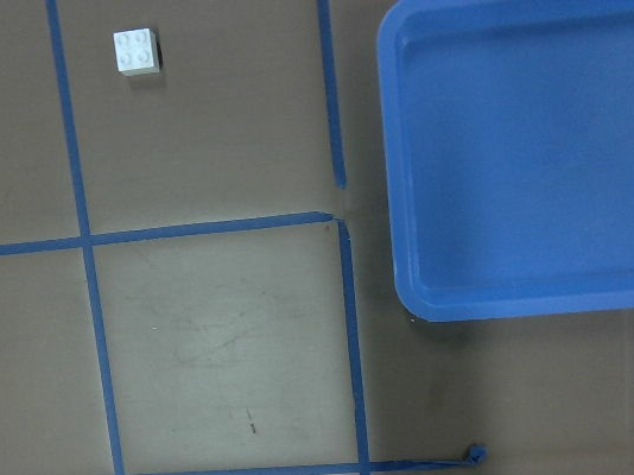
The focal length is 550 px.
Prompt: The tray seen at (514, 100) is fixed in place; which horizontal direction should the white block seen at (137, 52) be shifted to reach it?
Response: right

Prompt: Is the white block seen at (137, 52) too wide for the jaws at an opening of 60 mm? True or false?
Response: False

